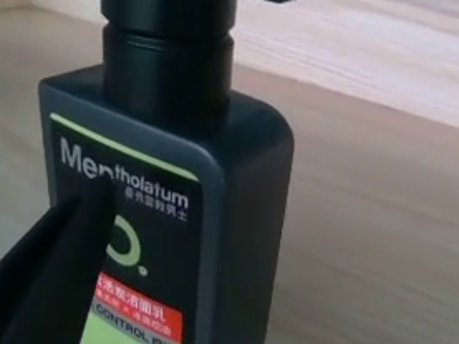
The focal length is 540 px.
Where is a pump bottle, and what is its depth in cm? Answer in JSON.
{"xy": [171, 229], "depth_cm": 13.8}
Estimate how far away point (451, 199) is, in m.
0.34
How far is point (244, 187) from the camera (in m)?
0.13
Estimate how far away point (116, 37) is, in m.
0.12
